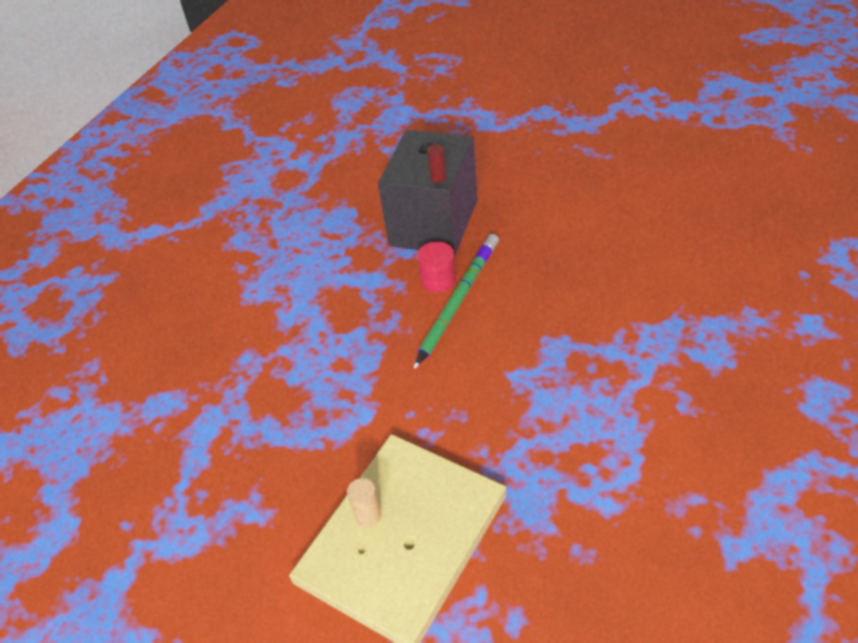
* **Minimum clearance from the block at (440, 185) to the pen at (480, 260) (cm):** 1.7 cm
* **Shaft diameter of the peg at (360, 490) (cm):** 1.4 cm
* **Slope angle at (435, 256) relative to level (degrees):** 0°
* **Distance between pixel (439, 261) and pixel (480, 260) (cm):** 3.7 cm
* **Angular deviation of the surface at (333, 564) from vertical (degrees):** 90°
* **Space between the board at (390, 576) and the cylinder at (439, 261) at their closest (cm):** 12.8 cm
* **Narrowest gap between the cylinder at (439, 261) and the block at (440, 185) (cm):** 1.4 cm
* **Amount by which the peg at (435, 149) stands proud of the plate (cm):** 2.4 cm
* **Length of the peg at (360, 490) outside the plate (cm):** 2.7 cm
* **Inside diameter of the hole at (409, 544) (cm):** 0.6 cm
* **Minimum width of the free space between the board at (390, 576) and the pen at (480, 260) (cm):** 5.6 cm
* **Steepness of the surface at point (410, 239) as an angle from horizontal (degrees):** 90°
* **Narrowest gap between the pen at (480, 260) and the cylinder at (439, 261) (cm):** 0.5 cm
